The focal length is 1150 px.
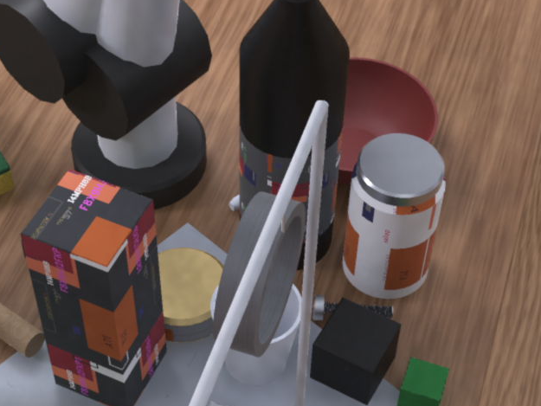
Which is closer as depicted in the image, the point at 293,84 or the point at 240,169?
the point at 293,84

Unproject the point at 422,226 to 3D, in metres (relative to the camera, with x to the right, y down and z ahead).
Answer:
(0.128, 0.020, 0.971)

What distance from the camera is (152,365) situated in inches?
38.62

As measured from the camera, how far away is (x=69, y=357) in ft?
3.067

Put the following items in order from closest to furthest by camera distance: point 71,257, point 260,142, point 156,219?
point 71,257 → point 260,142 → point 156,219

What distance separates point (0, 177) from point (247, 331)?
0.546m

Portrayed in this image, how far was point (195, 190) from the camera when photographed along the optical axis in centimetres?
112.9

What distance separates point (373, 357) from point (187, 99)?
0.395 meters

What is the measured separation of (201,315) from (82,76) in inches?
9.09

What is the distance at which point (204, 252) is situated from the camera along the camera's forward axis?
1.036m

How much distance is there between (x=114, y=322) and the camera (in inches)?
33.85

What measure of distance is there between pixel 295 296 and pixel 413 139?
0.167 m

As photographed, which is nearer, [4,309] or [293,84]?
[293,84]

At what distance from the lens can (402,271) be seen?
1012 mm

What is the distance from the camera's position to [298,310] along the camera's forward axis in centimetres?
94.5

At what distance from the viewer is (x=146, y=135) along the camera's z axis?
1.067 m

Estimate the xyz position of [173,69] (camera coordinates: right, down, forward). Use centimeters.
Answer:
(-8.6, -11.8, 101.8)
